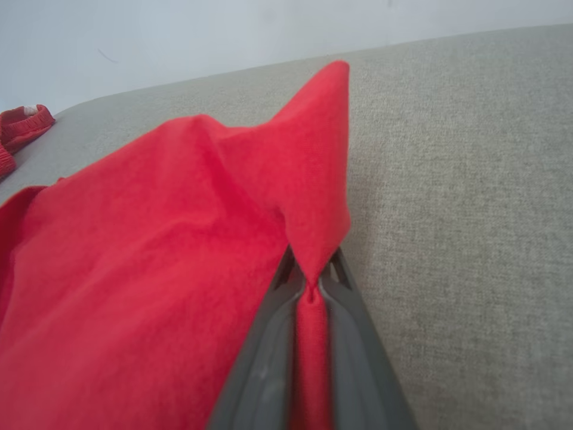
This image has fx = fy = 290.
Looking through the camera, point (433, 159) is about 14 centimeters away.
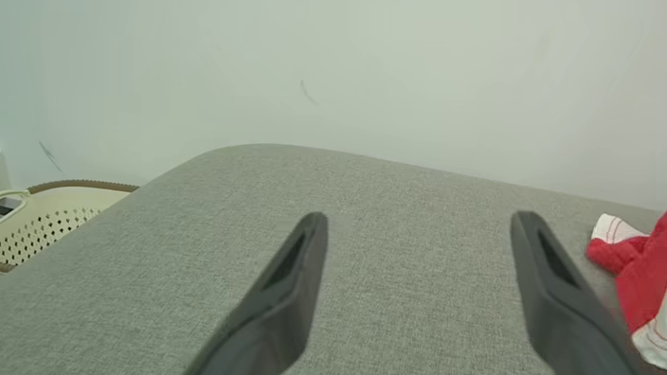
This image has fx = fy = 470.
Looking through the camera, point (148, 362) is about 25 centimeters away.
